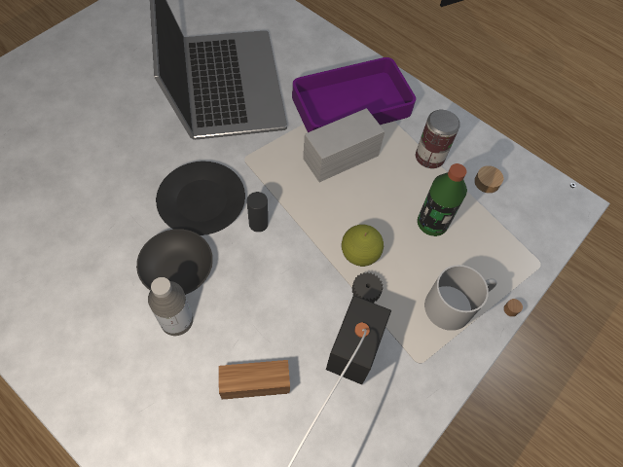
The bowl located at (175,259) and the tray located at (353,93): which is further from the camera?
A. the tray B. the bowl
A. the tray
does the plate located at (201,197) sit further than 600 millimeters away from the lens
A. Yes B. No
A. Yes
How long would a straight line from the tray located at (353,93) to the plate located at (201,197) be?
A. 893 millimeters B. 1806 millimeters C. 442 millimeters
C. 442 millimeters
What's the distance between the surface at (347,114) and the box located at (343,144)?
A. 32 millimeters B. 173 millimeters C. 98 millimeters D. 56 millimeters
B. 173 millimeters
